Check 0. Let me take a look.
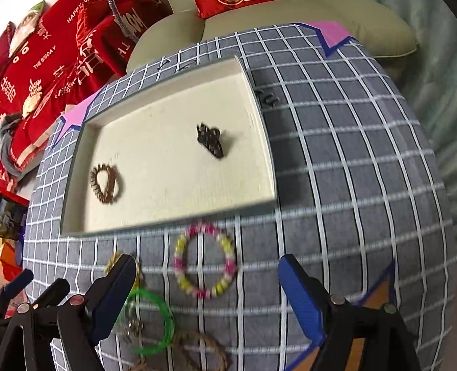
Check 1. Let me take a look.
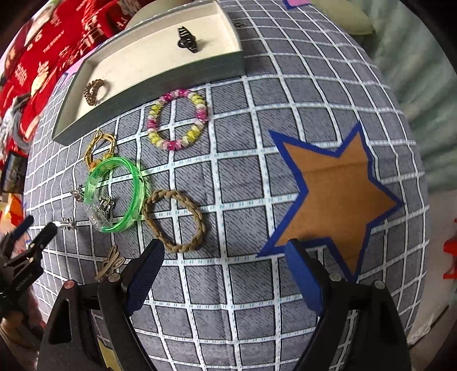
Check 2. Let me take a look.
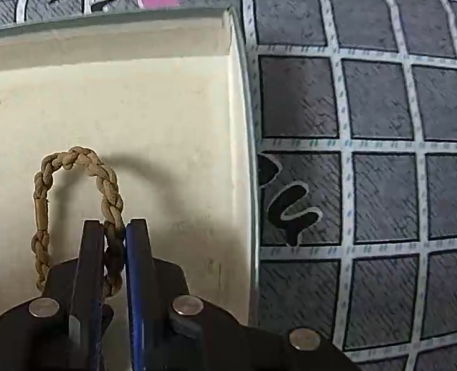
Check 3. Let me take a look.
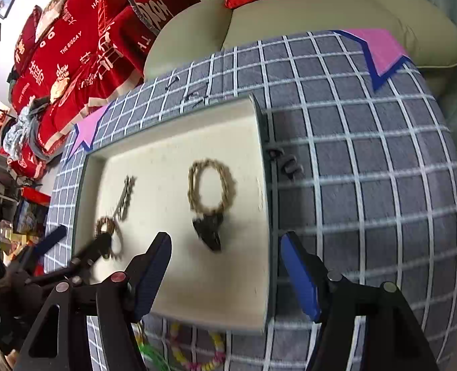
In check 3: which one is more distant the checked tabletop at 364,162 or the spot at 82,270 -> checked tabletop at 364,162
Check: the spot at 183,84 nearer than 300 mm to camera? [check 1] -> yes
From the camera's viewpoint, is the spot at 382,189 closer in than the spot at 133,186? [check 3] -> yes
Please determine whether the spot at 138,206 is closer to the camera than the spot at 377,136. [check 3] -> no
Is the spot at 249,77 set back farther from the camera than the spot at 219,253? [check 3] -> yes
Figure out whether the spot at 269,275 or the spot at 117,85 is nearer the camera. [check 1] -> spot at 269,275
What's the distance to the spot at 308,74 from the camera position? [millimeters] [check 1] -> 146
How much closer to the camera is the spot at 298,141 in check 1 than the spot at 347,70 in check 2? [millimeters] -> 25
